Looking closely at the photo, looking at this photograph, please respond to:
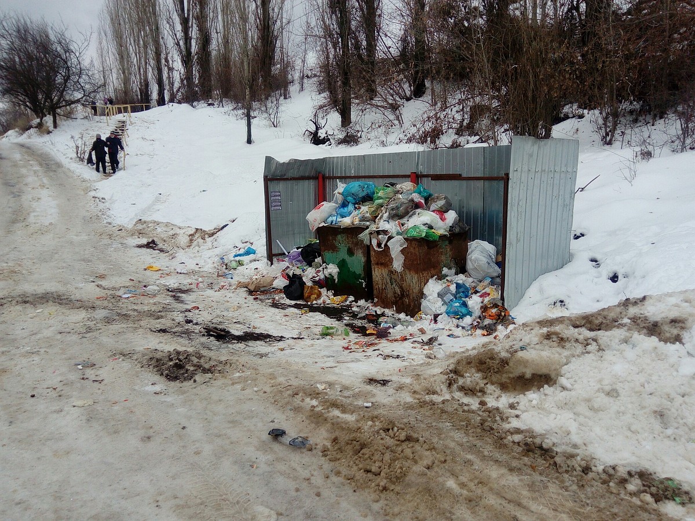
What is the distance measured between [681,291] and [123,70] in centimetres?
3996

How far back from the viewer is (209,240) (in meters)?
10.8

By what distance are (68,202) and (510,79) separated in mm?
12966

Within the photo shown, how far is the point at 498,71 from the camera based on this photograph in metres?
11.2

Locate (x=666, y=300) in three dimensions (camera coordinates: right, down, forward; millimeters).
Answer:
(2794, 353, 4254)

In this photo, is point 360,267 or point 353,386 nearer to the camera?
point 353,386

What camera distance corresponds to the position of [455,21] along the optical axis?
41.9 feet

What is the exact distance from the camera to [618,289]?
17.1 ft

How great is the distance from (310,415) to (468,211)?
4.26 meters

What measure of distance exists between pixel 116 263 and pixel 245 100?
16.2m

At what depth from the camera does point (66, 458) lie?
307 cm

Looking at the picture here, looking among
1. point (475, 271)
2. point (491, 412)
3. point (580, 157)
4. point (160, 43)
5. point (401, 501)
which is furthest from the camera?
point (160, 43)

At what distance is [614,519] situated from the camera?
2.46m

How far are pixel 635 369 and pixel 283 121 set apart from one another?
23.4 meters

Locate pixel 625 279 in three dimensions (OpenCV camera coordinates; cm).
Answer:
(299, 21, 522)

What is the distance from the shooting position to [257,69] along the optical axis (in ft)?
84.0

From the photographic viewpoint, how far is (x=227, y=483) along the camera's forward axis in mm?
2855

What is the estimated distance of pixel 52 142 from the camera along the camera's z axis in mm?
24125

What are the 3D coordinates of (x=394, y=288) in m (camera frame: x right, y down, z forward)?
(0.64, 0.38, 6.56)

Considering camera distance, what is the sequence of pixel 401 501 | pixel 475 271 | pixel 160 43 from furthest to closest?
pixel 160 43
pixel 475 271
pixel 401 501

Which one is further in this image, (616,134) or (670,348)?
(616,134)

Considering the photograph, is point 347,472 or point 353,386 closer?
point 347,472

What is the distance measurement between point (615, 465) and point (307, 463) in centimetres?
183
